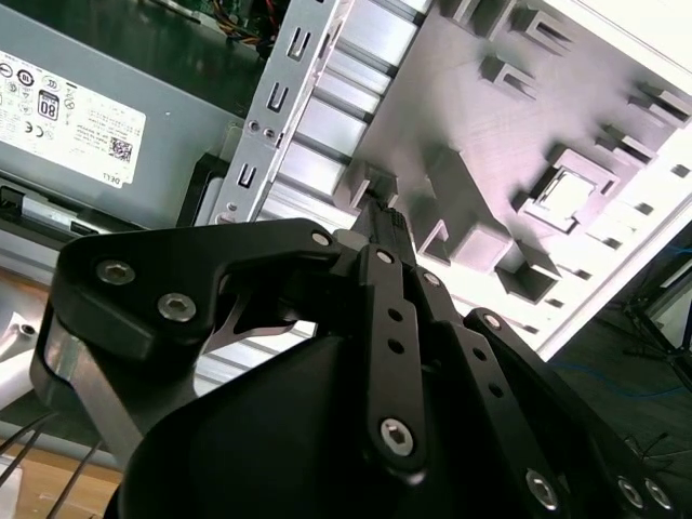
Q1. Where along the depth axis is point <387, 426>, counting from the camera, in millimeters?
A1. The depth is 66 mm.

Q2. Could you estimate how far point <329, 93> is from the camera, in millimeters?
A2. 337 mm.

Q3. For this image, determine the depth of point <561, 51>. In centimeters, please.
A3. Roughly 28.8 cm from the viewpoint.

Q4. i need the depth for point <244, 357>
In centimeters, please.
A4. It's about 49.6 cm away.

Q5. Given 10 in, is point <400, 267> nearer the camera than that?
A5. Yes.

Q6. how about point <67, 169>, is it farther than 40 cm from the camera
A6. No.

